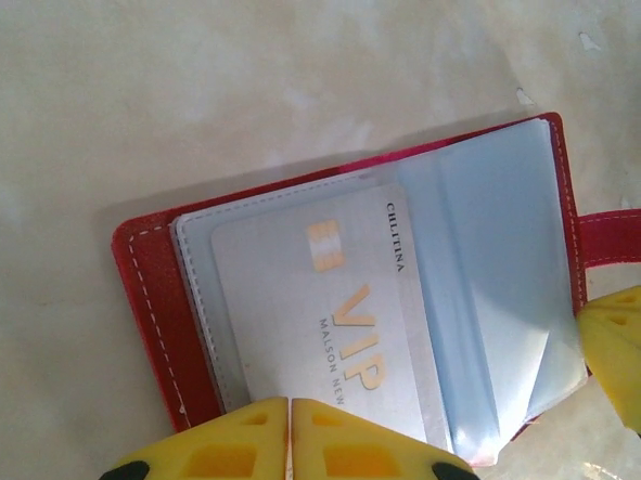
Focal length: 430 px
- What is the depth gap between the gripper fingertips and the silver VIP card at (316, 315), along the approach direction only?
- about 16 millimeters
